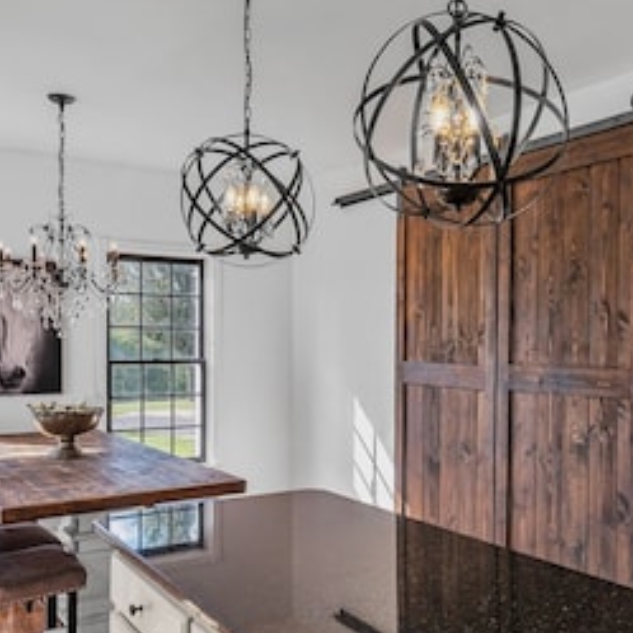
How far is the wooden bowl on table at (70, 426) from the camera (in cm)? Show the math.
Edges: (29, 409), (102, 409)
True size: about 37.2 cm
Apparent size = 102 - 29 = 73 px
Focal length: about 810 px
Distance = focal length * true size / apparent size = 810 * 37.2 / 73 = 412.8 cm
